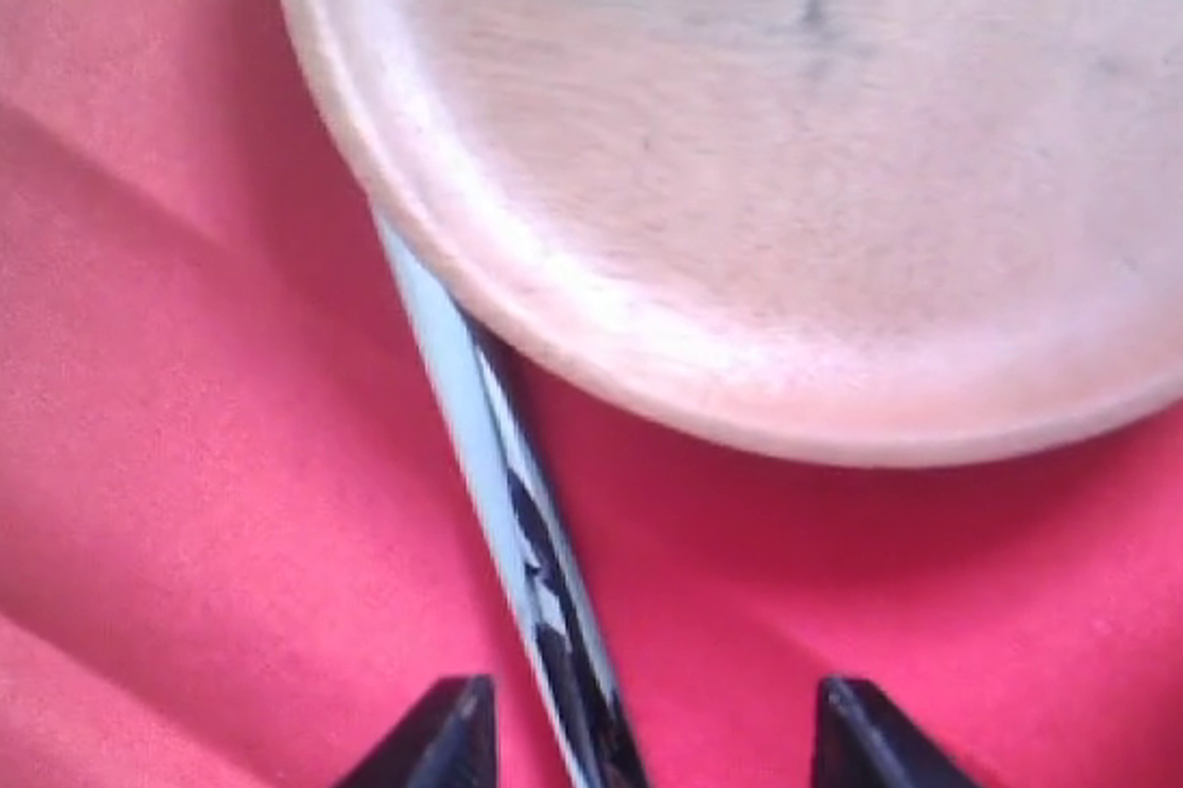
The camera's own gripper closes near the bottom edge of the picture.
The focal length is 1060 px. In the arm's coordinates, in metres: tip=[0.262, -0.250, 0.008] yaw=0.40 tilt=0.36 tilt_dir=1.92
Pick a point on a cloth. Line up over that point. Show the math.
Cloth: at (225, 560)
Spot straight below the gripper: (659, 711)
Gap right in the image ≈ -0.057 m
Gap up in the image ≈ 0.020 m
Image right, in the arm's axes = (cos(yaw), sin(yaw)) = (cos(0.40), sin(0.40)) = (0.921, 0.389)
Image up, in the arm's axes = (-sin(yaw), cos(yaw)) = (-0.389, 0.921)
Move = gap right × image right + gap up × image up = -0.057 × (0.921, 0.389) + 0.020 × (-0.389, 0.921) = (-0.060, -0.004) m
New position = tip + move = (0.262, -0.250) + (-0.060, -0.004) = (0.202, -0.254) m
Length of the move = √((-0.060)² + (-0.004)²) = 0.060 m
Already lined up (within 0.02 m)? 0.060 ≥ 0.02, so no
